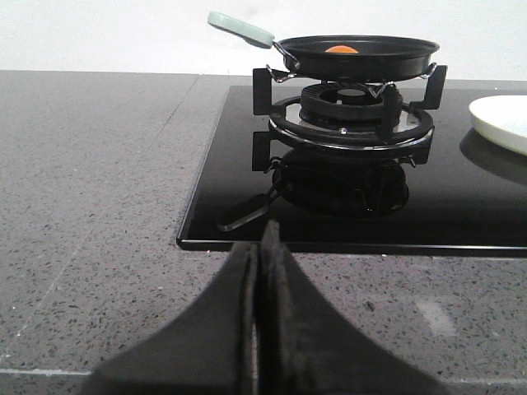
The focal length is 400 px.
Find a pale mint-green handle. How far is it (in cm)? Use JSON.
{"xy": [240, 28], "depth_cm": 36.2}
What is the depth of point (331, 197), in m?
0.303
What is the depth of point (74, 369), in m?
0.171
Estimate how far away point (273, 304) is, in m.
0.084
